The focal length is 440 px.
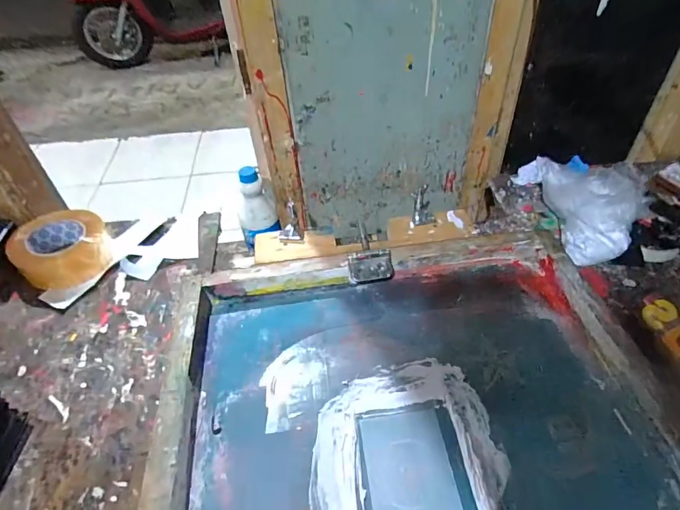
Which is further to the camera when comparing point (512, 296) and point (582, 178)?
point (582, 178)

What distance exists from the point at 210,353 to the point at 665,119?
920 millimetres

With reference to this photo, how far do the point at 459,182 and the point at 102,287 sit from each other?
607 millimetres

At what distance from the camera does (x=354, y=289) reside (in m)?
0.635

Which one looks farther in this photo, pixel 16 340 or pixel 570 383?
pixel 16 340

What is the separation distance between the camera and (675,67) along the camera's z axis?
2.466ft

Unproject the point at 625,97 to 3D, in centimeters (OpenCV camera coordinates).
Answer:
(55.5, -30.6, 81.1)

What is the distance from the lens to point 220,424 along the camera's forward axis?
0.501 metres

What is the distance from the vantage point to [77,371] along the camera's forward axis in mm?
572

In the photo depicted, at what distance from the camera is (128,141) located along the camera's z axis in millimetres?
1989

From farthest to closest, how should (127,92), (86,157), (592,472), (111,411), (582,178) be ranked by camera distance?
1. (127,92)
2. (86,157)
3. (582,178)
4. (111,411)
5. (592,472)

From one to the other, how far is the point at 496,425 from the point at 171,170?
1708 mm

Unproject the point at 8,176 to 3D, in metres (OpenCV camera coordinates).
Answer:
(-0.499, -0.118, 0.694)

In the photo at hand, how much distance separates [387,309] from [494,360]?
0.157 meters

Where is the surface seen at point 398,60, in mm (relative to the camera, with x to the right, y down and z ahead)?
(85, -280, 621)

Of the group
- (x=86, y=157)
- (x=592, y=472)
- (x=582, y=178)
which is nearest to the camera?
(x=592, y=472)

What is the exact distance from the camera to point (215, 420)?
1.653ft

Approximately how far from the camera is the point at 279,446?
1.577 ft

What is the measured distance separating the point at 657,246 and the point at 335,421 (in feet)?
1.875

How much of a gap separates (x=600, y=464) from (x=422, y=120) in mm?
522

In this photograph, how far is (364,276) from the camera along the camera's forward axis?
0.601 m

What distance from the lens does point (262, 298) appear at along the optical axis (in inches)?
24.85
